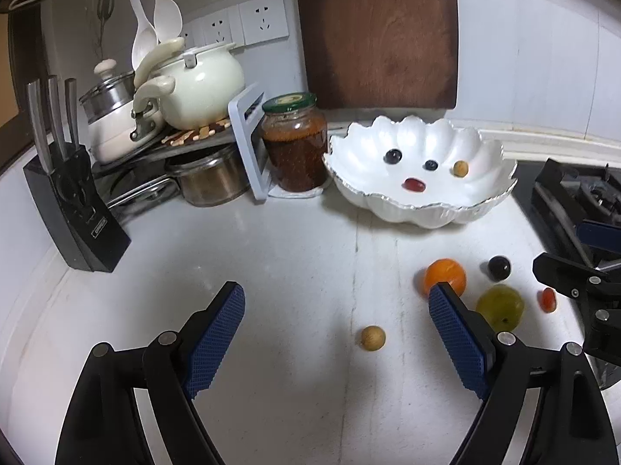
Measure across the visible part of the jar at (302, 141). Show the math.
Real span ≈ 9.5 cm
Opposite edges: (264, 143), (327, 141)
Span in the image = √((327 − 264)² + (143 − 141)²) = 63 px
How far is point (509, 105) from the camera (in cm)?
43.4
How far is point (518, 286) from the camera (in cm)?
24.1
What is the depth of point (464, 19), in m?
0.343
